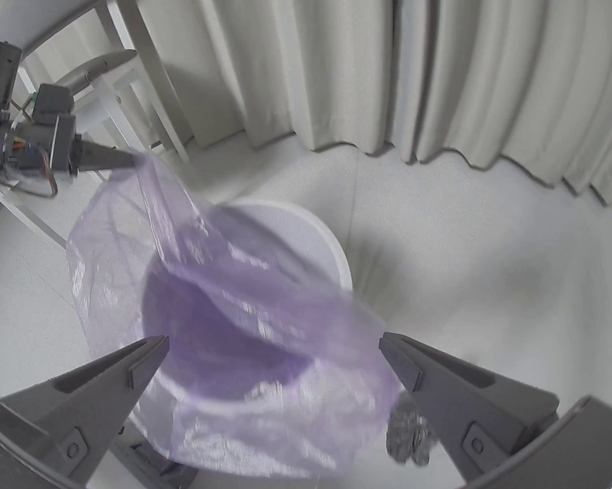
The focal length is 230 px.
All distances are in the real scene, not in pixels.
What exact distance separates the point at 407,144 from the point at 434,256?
30.3 centimetres

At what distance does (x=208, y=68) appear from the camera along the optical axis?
0.55 meters

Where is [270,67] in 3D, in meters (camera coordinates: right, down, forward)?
(-0.088, -0.504, 0.531)

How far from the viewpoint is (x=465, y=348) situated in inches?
14.28

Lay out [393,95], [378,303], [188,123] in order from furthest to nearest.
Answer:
1. [188,123]
2. [393,95]
3. [378,303]

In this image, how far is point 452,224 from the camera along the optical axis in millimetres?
504

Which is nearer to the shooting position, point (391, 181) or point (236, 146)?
point (391, 181)

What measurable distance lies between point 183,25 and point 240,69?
9.18 inches

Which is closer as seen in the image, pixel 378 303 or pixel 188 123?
pixel 378 303

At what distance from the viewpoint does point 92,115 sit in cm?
23.2

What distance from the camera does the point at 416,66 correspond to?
386 millimetres

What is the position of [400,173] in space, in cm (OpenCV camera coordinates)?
(27.0, -19.6, 60.8)

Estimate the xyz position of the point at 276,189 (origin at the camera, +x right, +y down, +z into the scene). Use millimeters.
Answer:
(-80, -153, 612)

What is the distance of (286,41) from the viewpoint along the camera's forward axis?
0.45 m

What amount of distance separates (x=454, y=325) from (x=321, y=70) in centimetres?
63.8

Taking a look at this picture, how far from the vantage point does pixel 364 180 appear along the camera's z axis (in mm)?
602

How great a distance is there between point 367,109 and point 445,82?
0.21 metres

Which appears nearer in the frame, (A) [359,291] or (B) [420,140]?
(A) [359,291]

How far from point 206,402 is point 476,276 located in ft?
1.72

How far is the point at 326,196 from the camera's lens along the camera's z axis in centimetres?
58.3

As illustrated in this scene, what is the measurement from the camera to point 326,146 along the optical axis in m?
0.70

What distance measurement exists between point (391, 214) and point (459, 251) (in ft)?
0.58

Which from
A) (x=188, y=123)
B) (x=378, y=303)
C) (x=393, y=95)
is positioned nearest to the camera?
(x=378, y=303)
